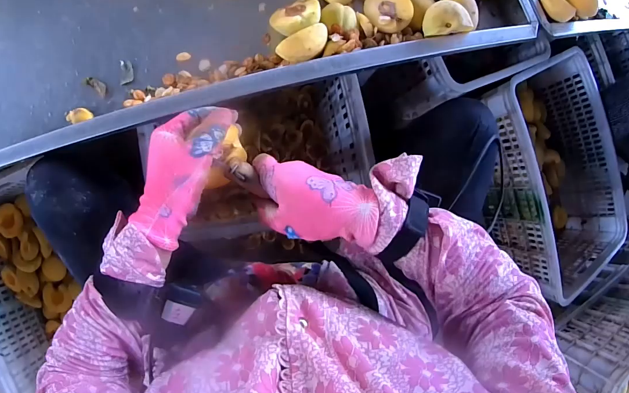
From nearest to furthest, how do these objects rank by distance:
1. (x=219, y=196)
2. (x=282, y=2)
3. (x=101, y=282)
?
(x=101, y=282)
(x=282, y=2)
(x=219, y=196)

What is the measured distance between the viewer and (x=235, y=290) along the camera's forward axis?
0.381 metres

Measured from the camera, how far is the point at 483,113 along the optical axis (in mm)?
414

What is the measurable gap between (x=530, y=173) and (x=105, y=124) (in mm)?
803

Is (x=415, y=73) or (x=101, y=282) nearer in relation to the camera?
(x=101, y=282)

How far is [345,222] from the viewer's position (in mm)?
303

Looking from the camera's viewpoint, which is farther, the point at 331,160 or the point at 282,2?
the point at 331,160

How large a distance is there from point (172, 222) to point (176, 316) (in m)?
0.090

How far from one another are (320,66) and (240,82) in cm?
9.1

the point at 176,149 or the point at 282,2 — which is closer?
the point at 176,149

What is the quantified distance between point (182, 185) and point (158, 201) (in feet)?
0.084

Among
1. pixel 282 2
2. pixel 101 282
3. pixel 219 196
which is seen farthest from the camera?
pixel 219 196

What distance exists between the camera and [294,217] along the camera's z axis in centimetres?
31.3

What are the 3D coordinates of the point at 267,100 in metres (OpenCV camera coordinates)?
(-0.105, -0.219, 0.789)

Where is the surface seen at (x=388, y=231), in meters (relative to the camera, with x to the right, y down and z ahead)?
(0.063, 0.030, 0.297)

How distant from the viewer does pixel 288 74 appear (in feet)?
1.232

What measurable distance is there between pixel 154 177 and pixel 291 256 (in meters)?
0.492

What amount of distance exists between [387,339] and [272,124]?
56.6cm

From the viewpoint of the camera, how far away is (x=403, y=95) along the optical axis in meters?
0.822

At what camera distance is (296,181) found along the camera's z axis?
310mm

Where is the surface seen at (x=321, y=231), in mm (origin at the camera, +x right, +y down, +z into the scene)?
(7, 30, 311)

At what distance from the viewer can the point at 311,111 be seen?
0.778m

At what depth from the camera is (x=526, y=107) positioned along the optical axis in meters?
0.867
